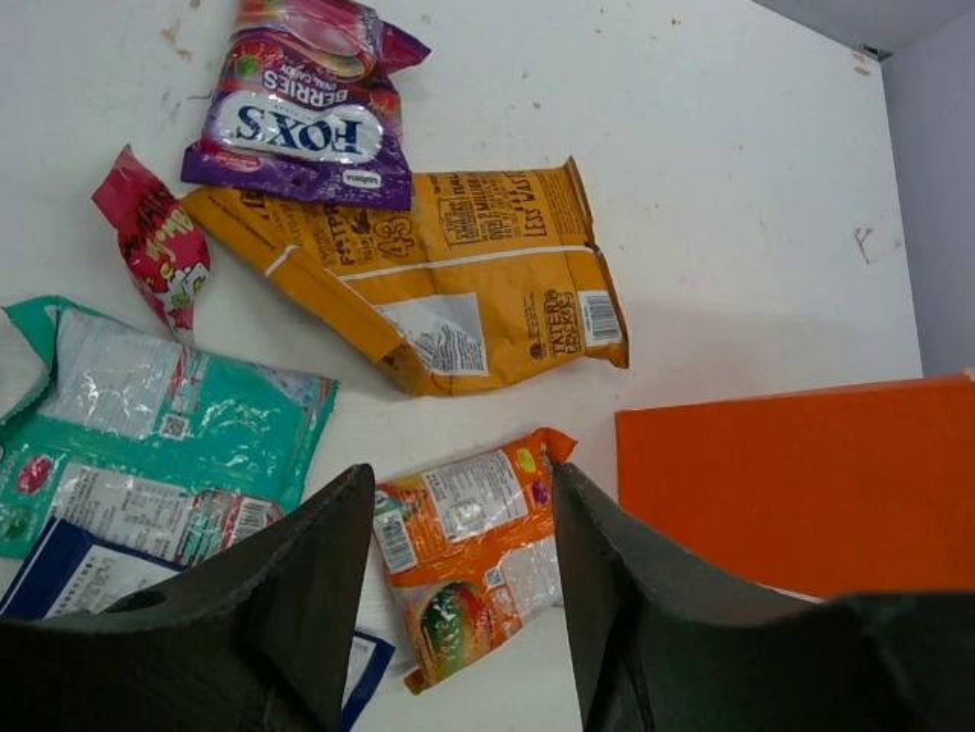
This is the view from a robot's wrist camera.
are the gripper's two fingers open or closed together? open, with a gap between
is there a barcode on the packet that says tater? yes, there's a barcode on it.
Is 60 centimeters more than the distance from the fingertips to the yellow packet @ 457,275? yes
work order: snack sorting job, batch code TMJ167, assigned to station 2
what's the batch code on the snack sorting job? the batch code is TMJ167.
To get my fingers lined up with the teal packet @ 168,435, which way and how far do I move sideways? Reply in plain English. Just about 16.2 centimeters to the left.
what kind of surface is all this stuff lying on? it's lying on a flat white surface with some small marks and specks.
